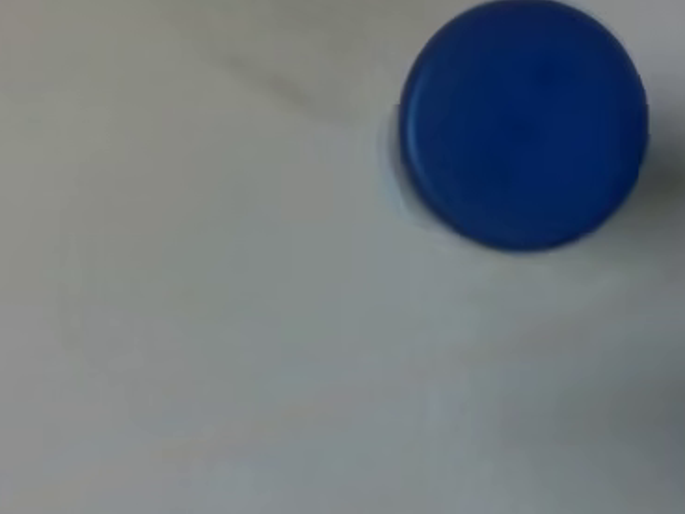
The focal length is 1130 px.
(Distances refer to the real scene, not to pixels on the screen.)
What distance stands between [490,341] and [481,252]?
0.03m

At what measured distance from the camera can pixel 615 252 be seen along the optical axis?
0.40 metres

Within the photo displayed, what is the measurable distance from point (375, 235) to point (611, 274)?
8.5 centimetres

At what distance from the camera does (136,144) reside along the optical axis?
0.40m

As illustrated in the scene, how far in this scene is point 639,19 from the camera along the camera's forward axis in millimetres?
396

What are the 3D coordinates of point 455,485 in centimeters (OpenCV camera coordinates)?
(4.0, 8.1, 40.0)

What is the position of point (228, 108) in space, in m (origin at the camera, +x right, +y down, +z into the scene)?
(-0.040, -0.051, 0.395)

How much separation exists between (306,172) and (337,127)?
0.02 m

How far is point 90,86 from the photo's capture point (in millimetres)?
394

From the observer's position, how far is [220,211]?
15.59 inches

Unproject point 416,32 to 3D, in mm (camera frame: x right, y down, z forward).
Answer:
(26, -79, 395)

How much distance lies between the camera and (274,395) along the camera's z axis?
0.40 metres

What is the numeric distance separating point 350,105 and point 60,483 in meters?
0.17

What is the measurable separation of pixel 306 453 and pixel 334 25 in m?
0.15

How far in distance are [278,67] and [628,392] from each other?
168 millimetres

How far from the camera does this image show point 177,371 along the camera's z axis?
398 millimetres

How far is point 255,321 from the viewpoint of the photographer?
39.7 centimetres

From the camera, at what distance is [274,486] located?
399 millimetres
